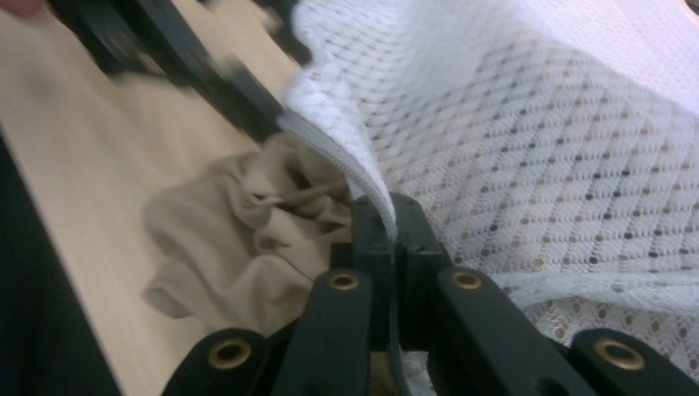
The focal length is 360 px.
> Please estimate how far the garment @ x=239, y=238 lies from the spot at x=188, y=68.
Around 3.2 in.
> Estimate the distance that separates the spot at x=495, y=301 and the spot at x=88, y=307.
It comes to 7.5 in.
> Check whether the distance from the camera to the spot at x=370, y=266 exceeds 2 in. Yes or no?
Yes.
